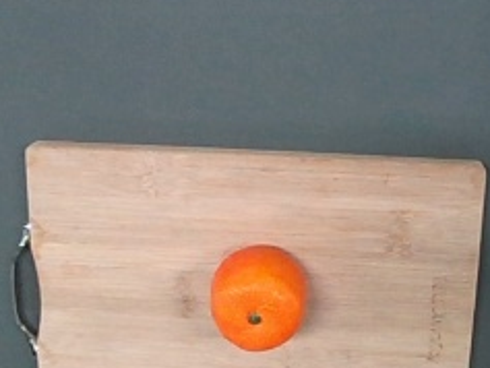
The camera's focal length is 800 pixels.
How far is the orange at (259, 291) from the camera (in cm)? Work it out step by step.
Real span ≈ 7.2 cm
Endpoints: (259, 244), (259, 350)
Span in pixels = 350 - 244 = 106 px
Distance = focal length · real span / span in pixels = 800 · 7.2 / 106 = 54.3 cm
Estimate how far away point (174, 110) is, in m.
0.580
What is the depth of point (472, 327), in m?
0.599
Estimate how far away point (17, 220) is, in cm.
60.8
